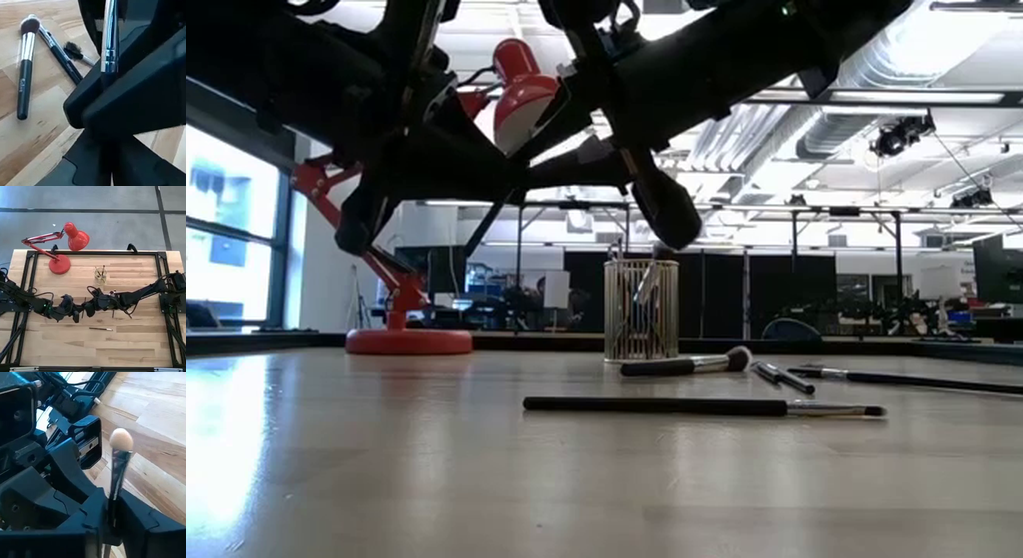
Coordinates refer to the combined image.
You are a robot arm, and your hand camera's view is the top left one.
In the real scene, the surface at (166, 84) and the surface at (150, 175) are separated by 1.4 inches, point to point.
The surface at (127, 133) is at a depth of 3.6 inches.
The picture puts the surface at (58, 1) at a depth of 15.6 inches.
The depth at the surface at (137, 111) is 3.5 inches.
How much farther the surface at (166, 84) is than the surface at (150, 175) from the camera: 0.9 inches.
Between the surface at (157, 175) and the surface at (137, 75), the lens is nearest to the surface at (157, 175).
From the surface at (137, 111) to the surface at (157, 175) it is 1.1 inches.
